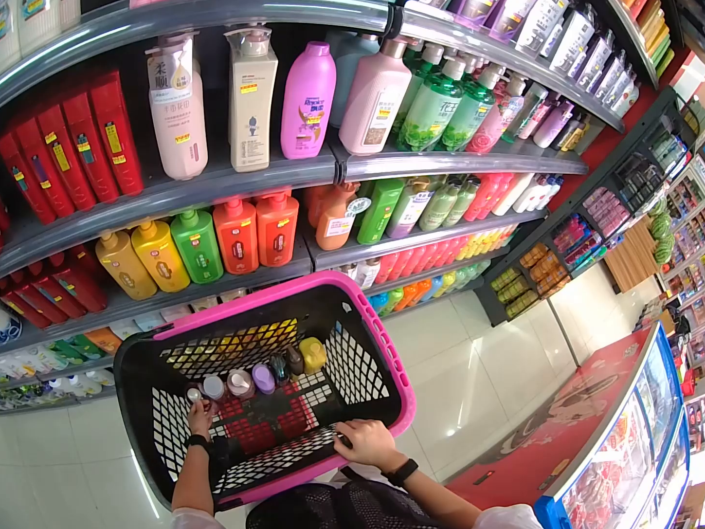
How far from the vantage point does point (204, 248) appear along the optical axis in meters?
0.561

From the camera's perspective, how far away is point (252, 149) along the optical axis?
406 millimetres

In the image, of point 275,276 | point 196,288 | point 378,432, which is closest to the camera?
point 378,432

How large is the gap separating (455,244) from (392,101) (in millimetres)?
856

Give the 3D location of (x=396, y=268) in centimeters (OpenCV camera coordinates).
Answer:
(16.5, 1.3, 111.9)

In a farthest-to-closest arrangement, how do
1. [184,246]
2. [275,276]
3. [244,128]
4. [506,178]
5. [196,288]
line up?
[506,178]
[275,276]
[196,288]
[184,246]
[244,128]

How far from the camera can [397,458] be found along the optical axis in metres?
0.442

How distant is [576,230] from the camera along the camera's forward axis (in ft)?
3.830

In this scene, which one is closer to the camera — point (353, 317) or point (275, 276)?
point (353, 317)

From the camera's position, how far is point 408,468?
16.67 inches

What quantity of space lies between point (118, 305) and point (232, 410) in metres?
0.494

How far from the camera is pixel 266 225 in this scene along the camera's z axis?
595 millimetres

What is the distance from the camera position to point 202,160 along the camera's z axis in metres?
0.401

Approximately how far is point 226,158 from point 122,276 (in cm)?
35.7

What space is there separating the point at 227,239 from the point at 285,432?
657 mm

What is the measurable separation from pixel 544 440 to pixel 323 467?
1.210 m

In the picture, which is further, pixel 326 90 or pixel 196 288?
pixel 196 288

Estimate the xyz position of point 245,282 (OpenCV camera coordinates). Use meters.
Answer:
(-0.283, 0.047, 0.755)

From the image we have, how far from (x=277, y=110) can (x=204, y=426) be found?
0.645 m

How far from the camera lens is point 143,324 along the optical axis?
0.716 meters

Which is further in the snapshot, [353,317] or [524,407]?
[524,407]

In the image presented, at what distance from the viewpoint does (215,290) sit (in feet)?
2.313

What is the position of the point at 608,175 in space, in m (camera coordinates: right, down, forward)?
(1.148, -0.423, 0.929)
